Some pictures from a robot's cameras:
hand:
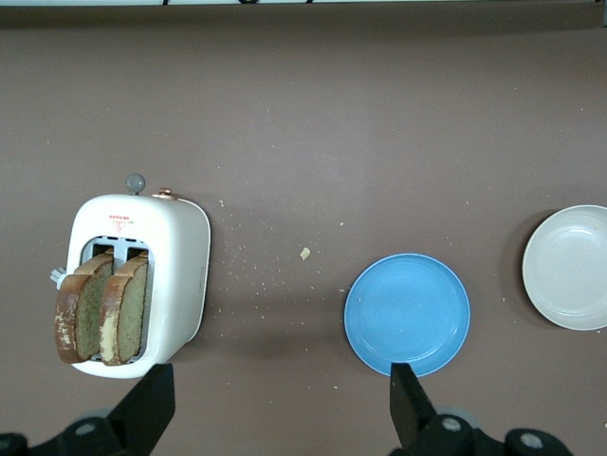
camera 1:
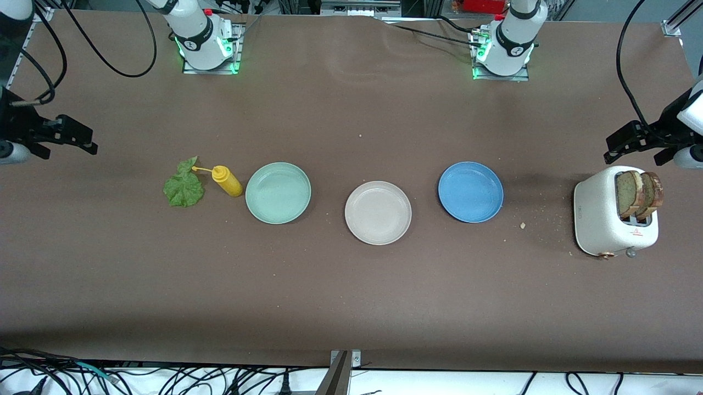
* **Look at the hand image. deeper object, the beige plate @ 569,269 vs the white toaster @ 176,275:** beige plate
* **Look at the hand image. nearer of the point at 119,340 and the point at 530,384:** point at 119,340
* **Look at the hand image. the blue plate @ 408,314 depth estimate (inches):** 23
